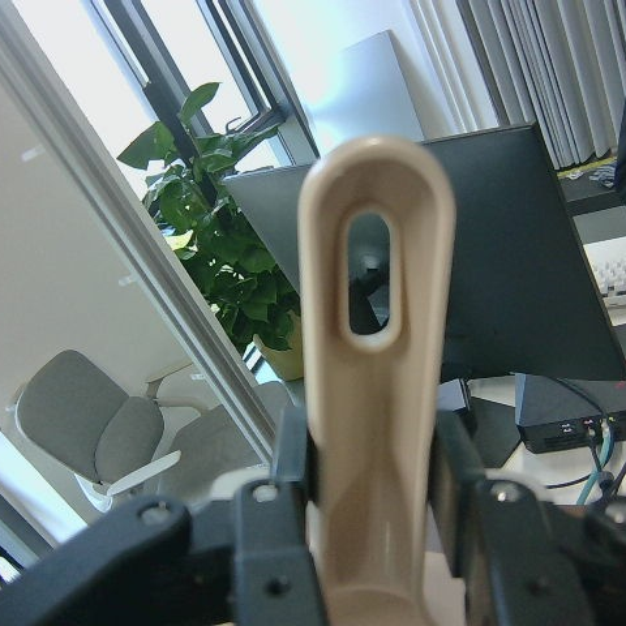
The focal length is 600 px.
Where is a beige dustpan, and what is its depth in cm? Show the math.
Position in the image: (373, 381)
Edge pixels: (307, 381), (437, 381)
Apparent span = 437 − 307 = 130 px
Actual span ≈ 3.0 cm
Distance from the camera = focal length × actual span / apparent span = 600 × 3.0 / 130 = 13.8 cm
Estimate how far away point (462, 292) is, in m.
0.713
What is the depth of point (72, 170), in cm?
59.9
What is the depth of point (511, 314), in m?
0.692
